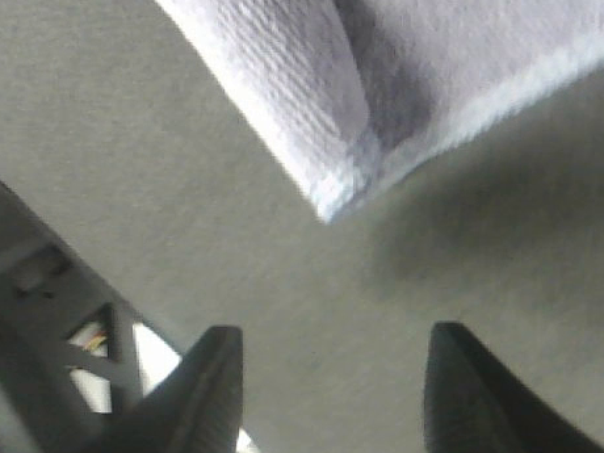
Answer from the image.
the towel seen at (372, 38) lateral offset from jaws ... 8 millimetres right
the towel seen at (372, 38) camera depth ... 130 millimetres
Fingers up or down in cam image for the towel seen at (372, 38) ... Up
